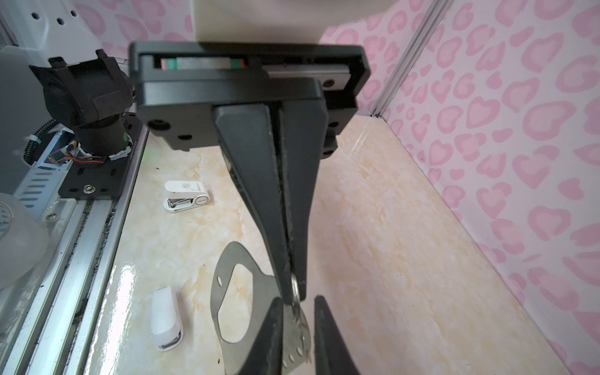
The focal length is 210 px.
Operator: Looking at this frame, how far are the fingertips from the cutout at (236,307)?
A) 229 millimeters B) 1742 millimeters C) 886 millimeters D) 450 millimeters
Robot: A) 229 millimeters
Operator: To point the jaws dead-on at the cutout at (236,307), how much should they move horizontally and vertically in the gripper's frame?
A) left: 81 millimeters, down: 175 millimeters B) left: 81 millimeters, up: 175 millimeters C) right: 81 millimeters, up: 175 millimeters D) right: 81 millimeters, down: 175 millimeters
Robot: A) left: 81 millimeters, down: 175 millimeters
